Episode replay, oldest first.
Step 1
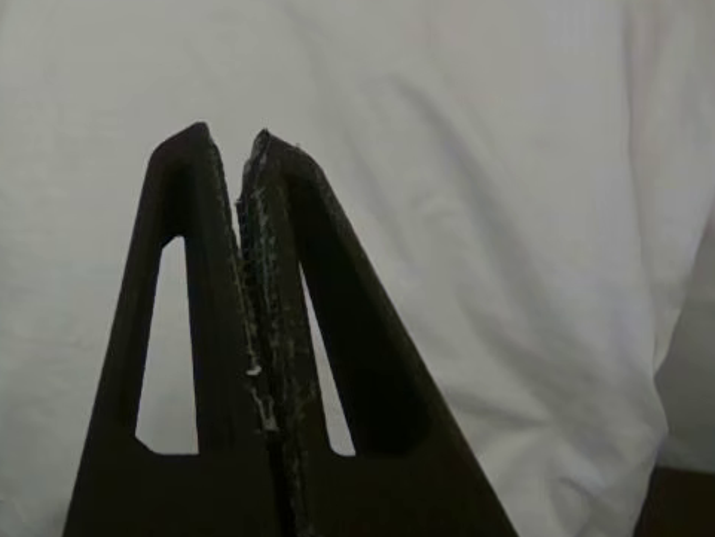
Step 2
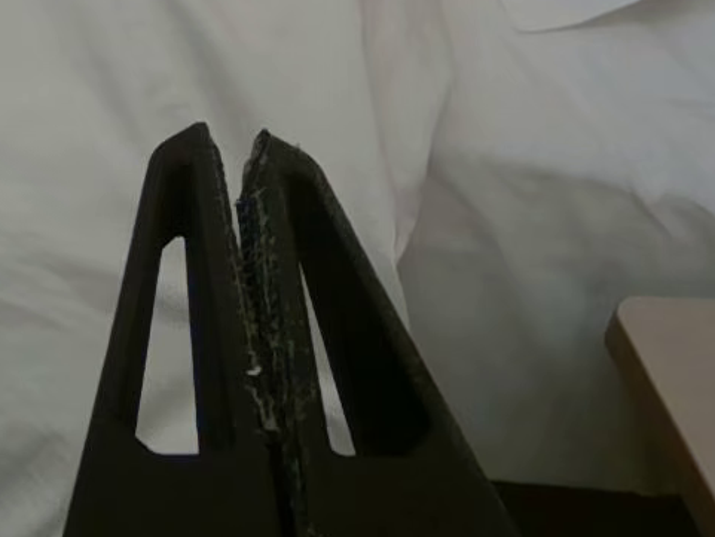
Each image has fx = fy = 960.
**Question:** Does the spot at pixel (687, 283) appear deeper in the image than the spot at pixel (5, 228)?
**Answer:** Yes.

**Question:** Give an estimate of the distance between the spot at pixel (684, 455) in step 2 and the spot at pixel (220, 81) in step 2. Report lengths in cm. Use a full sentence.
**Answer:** As the crow flies, the spot at pixel (684, 455) in step 2 to the spot at pixel (220, 81) in step 2 is 24.4 cm.

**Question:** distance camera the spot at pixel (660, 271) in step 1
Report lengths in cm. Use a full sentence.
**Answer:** The z-distance from the camera to the spot at pixel (660, 271) in step 1 is 46.5 cm.

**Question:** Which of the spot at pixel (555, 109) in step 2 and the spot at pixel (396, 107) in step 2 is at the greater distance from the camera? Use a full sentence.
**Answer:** As for the spot at pixel (555, 109) in step 2 and the spot at pixel (396, 107) in step 2, the farther away is the spot at pixel (555, 109) in step 2.

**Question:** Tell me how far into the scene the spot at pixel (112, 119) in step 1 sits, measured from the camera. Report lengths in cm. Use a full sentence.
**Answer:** From where the picture was taken, the spot at pixel (112, 119) in step 1 is about 47.7 cm away.

